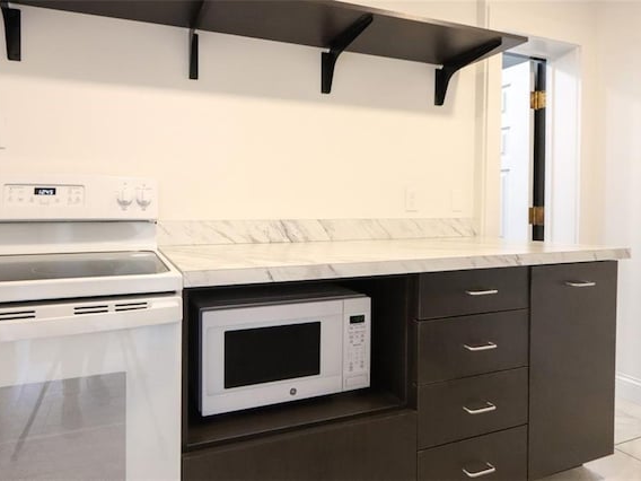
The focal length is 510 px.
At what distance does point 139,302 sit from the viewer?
43.2 inches

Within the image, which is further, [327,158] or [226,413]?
[327,158]

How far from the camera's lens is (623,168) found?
261 centimetres

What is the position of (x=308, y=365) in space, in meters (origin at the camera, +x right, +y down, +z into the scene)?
(-0.03, 0.37, 1.51)

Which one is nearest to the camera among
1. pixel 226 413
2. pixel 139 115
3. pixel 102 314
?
pixel 102 314

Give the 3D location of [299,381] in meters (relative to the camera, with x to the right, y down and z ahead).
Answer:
(-0.06, 0.41, 1.49)

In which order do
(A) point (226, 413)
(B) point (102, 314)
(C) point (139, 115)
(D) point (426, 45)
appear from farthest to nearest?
(D) point (426, 45) → (C) point (139, 115) → (A) point (226, 413) → (B) point (102, 314)

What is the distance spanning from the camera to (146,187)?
158 centimetres

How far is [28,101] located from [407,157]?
144 cm

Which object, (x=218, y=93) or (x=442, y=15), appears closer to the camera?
(x=218, y=93)

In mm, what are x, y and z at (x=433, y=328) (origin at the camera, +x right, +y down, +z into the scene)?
(331, 255, 1502)

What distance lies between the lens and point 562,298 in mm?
1719

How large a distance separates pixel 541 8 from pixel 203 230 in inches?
78.6

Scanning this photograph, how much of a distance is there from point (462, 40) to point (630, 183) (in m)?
1.25

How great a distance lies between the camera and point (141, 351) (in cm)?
112

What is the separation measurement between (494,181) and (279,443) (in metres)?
1.63

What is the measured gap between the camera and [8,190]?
1.43 meters

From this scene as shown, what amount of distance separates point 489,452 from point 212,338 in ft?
3.06

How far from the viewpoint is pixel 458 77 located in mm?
2350

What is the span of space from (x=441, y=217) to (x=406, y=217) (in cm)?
19

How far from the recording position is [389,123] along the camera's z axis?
2.20 meters

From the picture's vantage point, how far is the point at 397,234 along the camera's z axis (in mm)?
2203

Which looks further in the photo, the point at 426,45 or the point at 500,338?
the point at 426,45
